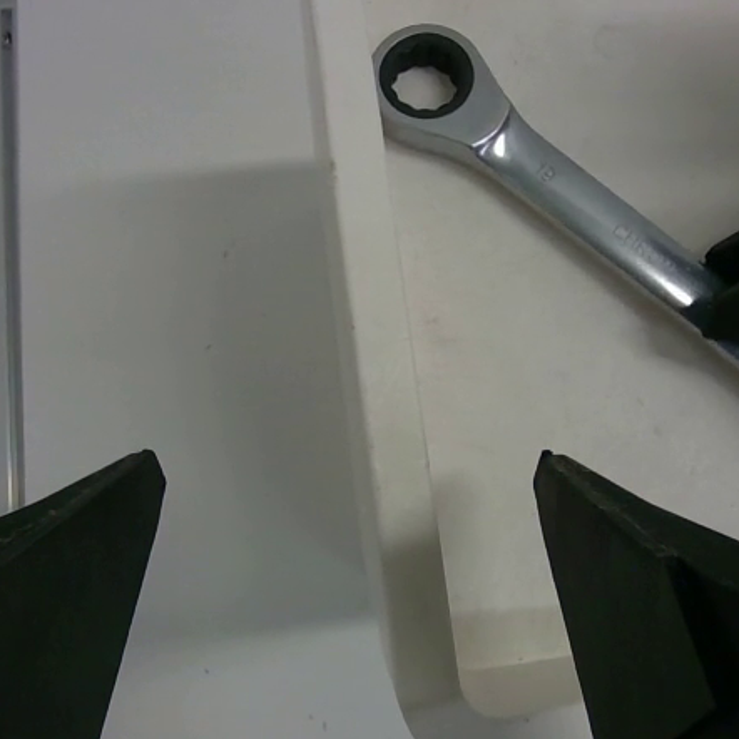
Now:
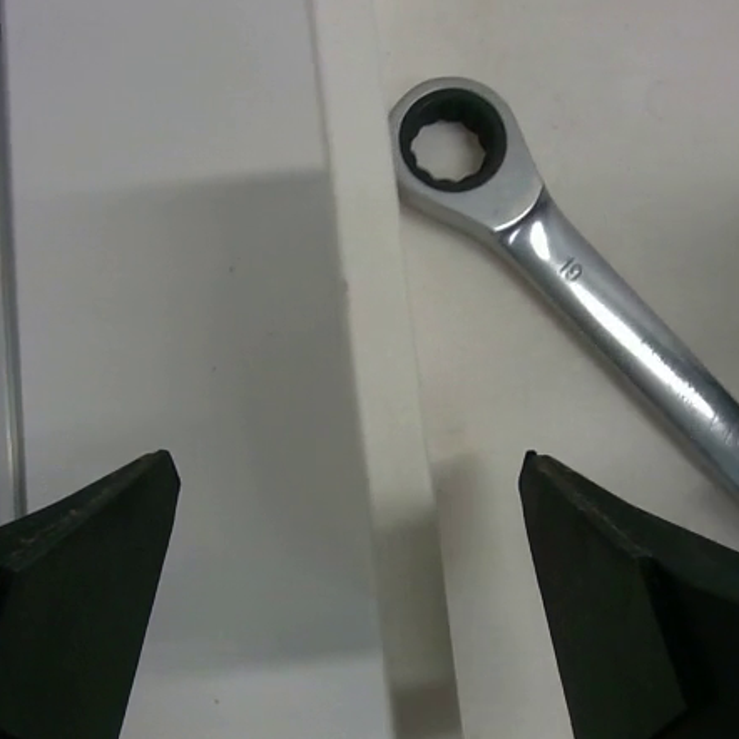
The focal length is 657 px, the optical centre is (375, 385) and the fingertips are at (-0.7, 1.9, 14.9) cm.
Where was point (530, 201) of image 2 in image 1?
[501, 118]
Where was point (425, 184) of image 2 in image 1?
[407, 115]
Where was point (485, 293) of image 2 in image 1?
[465, 203]
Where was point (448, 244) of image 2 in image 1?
[429, 162]
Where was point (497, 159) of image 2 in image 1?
[467, 89]
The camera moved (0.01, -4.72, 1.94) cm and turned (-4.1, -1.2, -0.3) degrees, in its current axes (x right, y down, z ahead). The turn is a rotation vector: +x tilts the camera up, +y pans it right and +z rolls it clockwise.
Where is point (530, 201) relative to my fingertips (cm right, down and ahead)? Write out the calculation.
Match in image 1: (501, 118)
Lens distortion: small
Without the rotation = (501, 118) rotated by (4.1, 1.2, 0.3) degrees = (521, 61)
Disparity in y = 61 - 201 = -140 px
Pixels from centre = 61 - 385 = -324 px
Depth = (focal length * move down - pixels from centre * move ahead) / disparity = (657 * (-4.72) - (-324) * 1.94) / (-140) = (-3101.04 - (-628.56)) / (-140) = -2472.48 / (-140) = 17.7 cm
Right of the camera = (x - centre x) * depth / focal length = (530 - 375) * 17.7 / 657 = 4.2 cm
Down from the camera = (y - centre y) * depth / focal length = (201 - 385) * 17.7 / 657 = -5.0 cm
Offset = (right, down, depth) - fingertips = (4.2, -5.0, 17.7) - (-0.7, 1.9, 14.9) = (4.9, -6.9, 2.8) cm
Would closing now pinch that exact spot? no
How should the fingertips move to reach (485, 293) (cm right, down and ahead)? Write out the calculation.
Match in image 1: (465, 203)
Lens distortion: small
Without the rotation = (465, 203) rotated by (4.1, 1.2, 0.3) degrees = (482, 151)
Disparity in y = 151 - 293 = -142 px
Pixels from centre = 151 - 385 = -234 px
Depth = (focal length * move down - pixels from centre * move ahead) / disparity = (657 * (-4.72) - (-234) * 1.94) / (-142) = (-3101.04 - (-453.96)) / (-142) = -2647.08 / (-142) = 18.6 cm
Right of the camera = (x - centre x) * depth / focal length = (485 - 375) * 18.6 / 657 = 3.1 cm
Down from the camera = (y - centre y) * depth / focal length = (293 - 385) * 18.6 / 657 = -2.6 cm
Offset = (right, down, depth) - fingertips = (3.1, -2.6, 18.6) - (-0.7, 1.9, 14.9) = (3.8, -4.5, 3.7) cm
Would closing now pinch that exact spot? no
